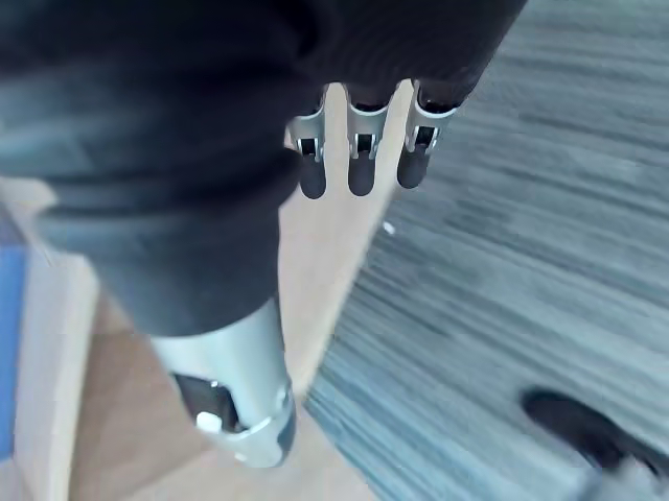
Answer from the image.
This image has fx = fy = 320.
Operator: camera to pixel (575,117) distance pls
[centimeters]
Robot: 43.7
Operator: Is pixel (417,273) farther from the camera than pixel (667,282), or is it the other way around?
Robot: pixel (417,273)
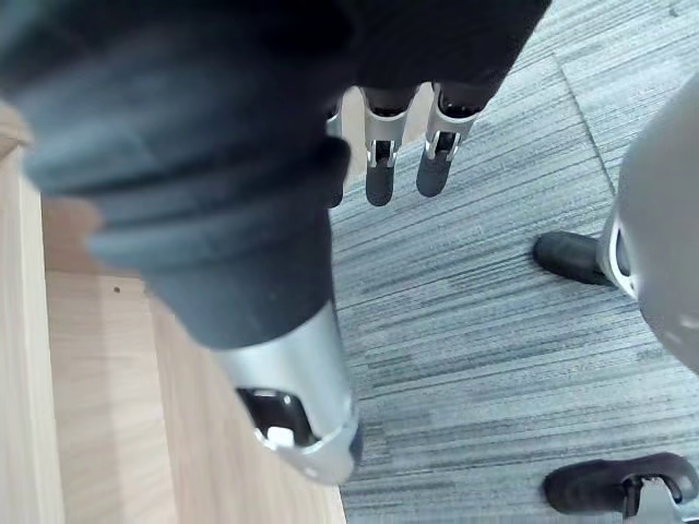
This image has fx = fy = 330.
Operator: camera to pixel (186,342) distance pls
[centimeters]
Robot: 72.2
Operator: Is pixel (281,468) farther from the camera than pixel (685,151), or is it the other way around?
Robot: pixel (281,468)
